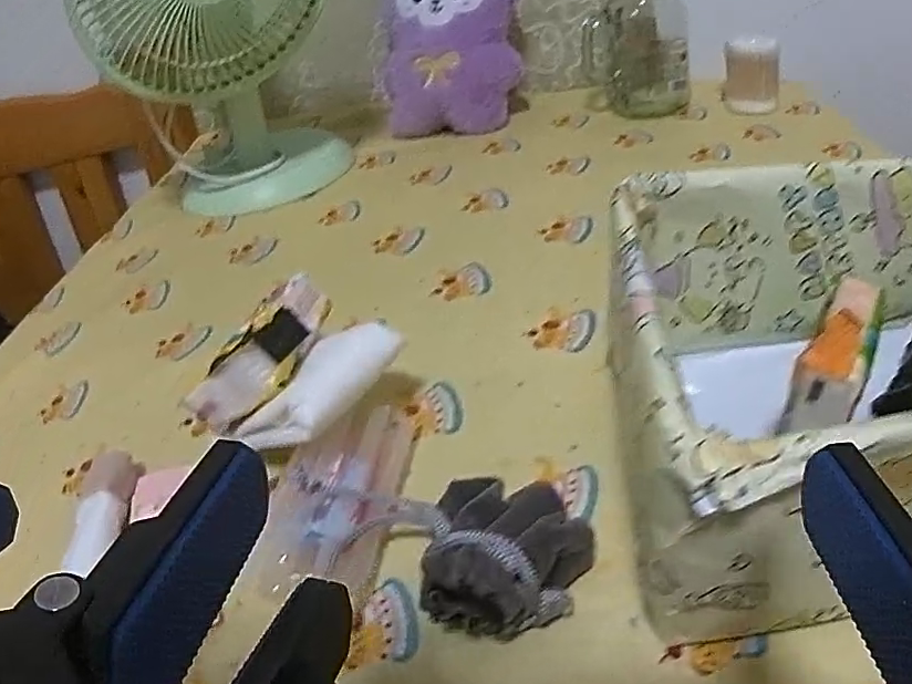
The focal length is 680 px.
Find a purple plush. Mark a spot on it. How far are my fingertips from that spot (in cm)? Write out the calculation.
Where the fingertips would meet: pixel (539, 447), depth: about 12.9 cm
Purple plush: pixel (443, 44), depth: about 61.7 cm
Forward = object depth - fingertip depth = 61.7 - 12.9 = 48.8 cm
Right of the fingertips: about -8.6 cm
Down from the fingertips: about -23.8 cm
Total distance = sqrt(forward^2 + right^2 + down^2) = sqrt(48.8^2 + (-8.6)^2 + (-23.8)^2) = 55.0 cm
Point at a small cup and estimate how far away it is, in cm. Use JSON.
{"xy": [750, 74], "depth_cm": 61.9}
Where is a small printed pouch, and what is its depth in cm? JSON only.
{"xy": [271, 346], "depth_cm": 26.6}
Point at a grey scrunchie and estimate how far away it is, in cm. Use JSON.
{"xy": [508, 549], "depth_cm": 19.7}
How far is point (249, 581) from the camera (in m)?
0.227
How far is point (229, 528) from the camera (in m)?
0.093
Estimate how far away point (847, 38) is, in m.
0.715
